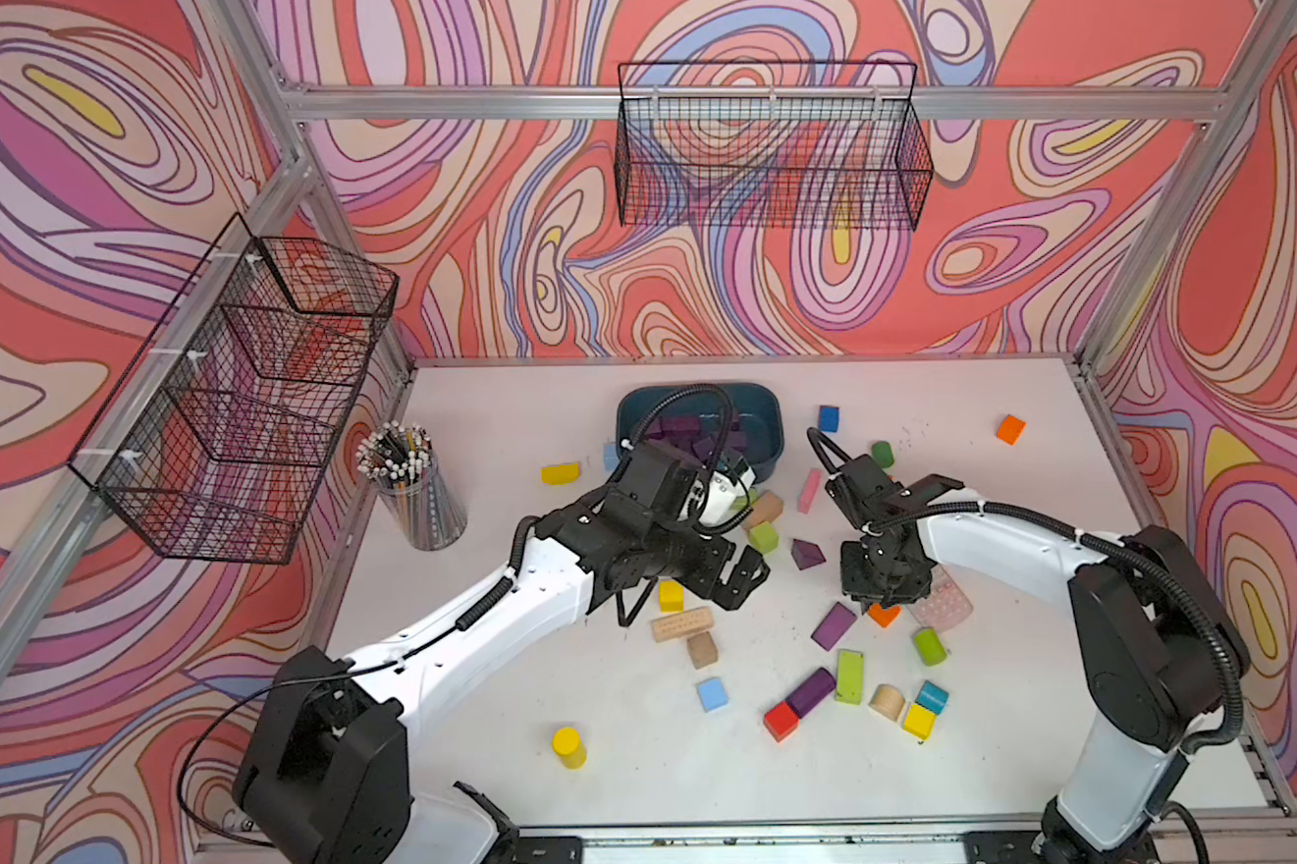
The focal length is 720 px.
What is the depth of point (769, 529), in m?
1.010
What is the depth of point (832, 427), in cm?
111.9
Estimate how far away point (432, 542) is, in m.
0.985
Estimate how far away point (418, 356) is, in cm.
125.6
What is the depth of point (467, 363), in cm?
127.0
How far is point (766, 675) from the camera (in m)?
0.891
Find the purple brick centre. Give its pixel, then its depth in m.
(838, 621), 0.926 m
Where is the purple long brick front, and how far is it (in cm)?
(820, 682), 86.1 cm
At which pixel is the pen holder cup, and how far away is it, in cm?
(400, 462), 86.7 cm
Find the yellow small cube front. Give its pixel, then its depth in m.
(919, 722), 0.846 m
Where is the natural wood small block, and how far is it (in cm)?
(703, 650), 88.4 cm
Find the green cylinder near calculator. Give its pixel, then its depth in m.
(927, 642), 0.892 m
